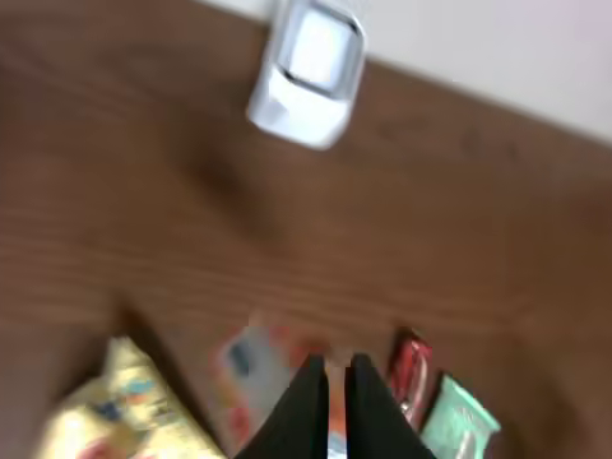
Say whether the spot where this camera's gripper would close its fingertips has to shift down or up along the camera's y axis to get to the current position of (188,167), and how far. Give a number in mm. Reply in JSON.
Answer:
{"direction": "up", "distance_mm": 93}

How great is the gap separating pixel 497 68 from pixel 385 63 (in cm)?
15.0

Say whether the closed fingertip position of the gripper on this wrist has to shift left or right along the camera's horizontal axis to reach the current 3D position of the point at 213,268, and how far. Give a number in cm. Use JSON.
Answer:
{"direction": "left", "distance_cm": 9.0}

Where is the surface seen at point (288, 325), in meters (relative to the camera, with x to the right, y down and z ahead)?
(-0.016, 0.093, 0.403)

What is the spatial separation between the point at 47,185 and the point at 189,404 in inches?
8.52

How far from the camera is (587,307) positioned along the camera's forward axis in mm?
593

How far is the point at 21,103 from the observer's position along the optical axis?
0.362 meters

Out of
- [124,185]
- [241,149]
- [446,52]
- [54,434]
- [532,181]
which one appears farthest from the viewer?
[532,181]

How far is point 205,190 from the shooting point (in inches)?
15.94

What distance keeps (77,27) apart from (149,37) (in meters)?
0.062

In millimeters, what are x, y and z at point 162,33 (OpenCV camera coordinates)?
(-145, -199, 428)

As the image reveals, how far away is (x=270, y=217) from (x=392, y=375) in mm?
210

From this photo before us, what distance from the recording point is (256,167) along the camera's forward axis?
0.433 m

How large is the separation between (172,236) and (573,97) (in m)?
0.587

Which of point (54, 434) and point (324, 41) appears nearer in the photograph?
point (54, 434)

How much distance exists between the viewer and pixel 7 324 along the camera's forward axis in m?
0.320

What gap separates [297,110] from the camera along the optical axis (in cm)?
40.6

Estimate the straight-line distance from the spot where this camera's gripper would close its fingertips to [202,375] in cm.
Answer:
29.8

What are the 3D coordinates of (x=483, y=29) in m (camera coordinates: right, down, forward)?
(0.209, -0.235, 0.471)

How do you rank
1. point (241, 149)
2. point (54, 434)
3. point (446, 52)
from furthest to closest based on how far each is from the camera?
point (446, 52), point (241, 149), point (54, 434)

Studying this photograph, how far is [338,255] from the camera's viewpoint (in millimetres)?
444

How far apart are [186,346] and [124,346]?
4.9 cm

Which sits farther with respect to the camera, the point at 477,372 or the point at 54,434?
the point at 477,372

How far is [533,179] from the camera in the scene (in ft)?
2.022

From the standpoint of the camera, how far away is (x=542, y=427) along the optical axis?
497mm

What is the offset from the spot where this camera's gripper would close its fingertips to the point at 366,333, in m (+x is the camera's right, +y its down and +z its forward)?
(0.059, 0.076, 0.339)
